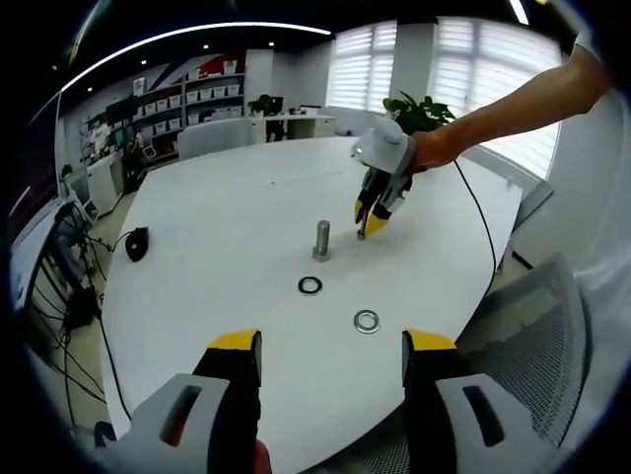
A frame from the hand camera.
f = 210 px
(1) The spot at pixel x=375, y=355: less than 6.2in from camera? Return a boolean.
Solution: False
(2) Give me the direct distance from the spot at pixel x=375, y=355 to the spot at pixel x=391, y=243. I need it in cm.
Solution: Approximately 23.4cm.
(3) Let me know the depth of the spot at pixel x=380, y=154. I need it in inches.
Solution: Approximately 10.3in.
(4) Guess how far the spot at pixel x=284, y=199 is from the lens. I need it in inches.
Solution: Approximately 20.1in.
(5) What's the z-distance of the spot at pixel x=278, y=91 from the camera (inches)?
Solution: Approximately 158.6in.
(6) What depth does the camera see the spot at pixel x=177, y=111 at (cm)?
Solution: Approximately 289.3cm.
